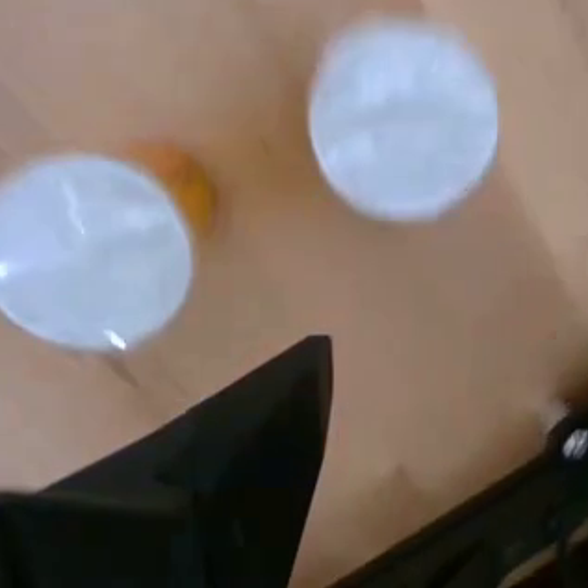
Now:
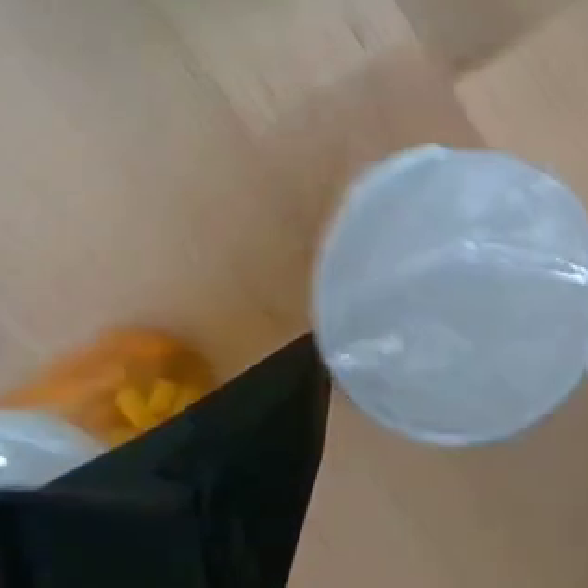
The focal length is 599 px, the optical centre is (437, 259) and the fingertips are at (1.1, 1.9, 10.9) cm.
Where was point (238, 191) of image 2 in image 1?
[239, 42]
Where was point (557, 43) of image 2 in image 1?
out of view
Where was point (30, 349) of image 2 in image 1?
[68, 148]
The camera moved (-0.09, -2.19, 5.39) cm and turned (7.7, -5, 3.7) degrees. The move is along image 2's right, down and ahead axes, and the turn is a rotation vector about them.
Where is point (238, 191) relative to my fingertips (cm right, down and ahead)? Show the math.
In image 1: (239, 42)
Lens distortion: small
Corrected for the turn = (239, 42) rotated by (-7.7, 5, -3.7) degrees = (291, 144)
Disparity in x = 291 - 238 = 53 px
Pixels from centre = 291 - 437 = -146 px
Depth = (focal length * move right - pixels from centre * move ahead) / disparity = (599 * (-0.09) - (-146) * 5.39) / 53 = (-53.91 - (-786.94)) / 53 = 733.03 / 53 = 13.8 cm
Right of the camera = (x - centre x) * depth / focal length = (238 - 437) * 13.8 / 599 = -4.6 cm
Down from the camera = (y - centre y) * depth / focal length = (191 - 259) * 13.8 / 599 = -1.6 cm
From the fingertips = (right, down, depth) - fingertips = (-4.6, -1.6, 13.8) - (1.1, 1.9, 10.9) = (-5.7, -3.5, 2.9) cm
Would closing now pinch that exact spot? no
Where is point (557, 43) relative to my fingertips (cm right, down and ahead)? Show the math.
In image 1: out of view, so can't triangulate
Depth ~ 15.0 cm
Right of the camera = (x - centre x) * depth / focal length = (557 - 437) * 15.0 / 599 = 3.0 cm
Down from the camera = (y - centre y) * depth / focal length = (43 - 259) * 15.0 / 599 = -5.4 cm
From the fingertips = (right, down, depth) - fingertips = (3.0, -5.4, 15.0) - (1.1, 1.9, 10.9) = (1.9, -7.3, 4.1) cm
Would closing now pinch that exact spot? no
